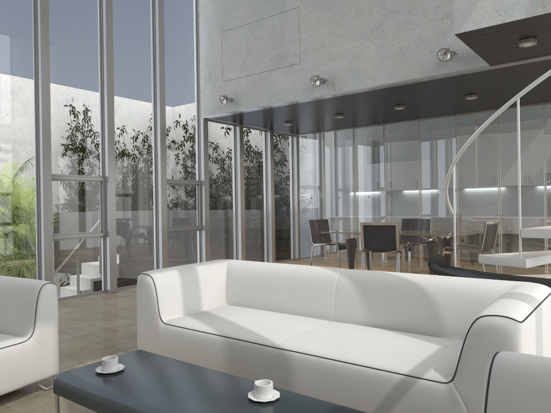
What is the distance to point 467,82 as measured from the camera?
19.8ft

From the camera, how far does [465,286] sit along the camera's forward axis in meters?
2.82

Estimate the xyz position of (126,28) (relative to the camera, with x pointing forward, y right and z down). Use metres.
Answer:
(7.03, -2.19, -2.62)

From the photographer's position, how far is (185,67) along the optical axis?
7.93m

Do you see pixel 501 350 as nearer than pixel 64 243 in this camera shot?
Yes

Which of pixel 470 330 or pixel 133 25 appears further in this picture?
pixel 133 25

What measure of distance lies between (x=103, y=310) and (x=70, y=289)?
3.44ft

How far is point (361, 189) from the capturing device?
9342mm

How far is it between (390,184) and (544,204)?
8.39 ft

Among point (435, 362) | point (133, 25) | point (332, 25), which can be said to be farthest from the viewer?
point (133, 25)

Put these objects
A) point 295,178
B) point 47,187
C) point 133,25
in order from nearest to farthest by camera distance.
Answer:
1. point 47,187
2. point 133,25
3. point 295,178

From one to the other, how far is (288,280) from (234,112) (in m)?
4.63

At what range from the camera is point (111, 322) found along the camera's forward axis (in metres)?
4.90

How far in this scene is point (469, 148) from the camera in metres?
8.08

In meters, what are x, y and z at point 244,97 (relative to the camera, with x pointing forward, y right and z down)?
(7.51, -0.50, -1.71)

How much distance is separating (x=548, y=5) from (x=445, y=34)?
1795 millimetres

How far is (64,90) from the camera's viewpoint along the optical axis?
6.26 meters

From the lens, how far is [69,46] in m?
6.32

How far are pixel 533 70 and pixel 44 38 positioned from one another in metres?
5.89

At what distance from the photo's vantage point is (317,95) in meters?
6.67

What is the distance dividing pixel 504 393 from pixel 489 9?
3.71 metres

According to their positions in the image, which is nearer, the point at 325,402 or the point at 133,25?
the point at 325,402

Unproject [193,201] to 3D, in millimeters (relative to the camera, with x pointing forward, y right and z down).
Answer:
(8039, -1373, -77)
